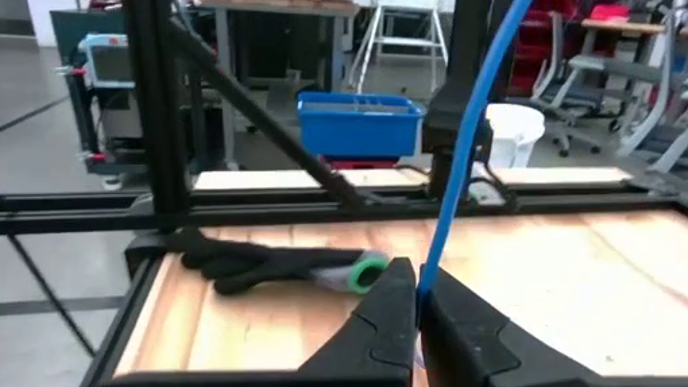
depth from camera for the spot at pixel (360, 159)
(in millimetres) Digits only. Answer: 2054
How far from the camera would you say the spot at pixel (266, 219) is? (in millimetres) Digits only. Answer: 552
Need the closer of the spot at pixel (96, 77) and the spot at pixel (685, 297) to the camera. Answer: spot at pixel (685, 297)
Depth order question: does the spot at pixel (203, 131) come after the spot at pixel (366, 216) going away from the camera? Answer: Yes
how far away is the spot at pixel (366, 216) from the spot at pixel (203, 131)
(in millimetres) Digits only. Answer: 2019
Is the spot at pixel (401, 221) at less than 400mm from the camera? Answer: No
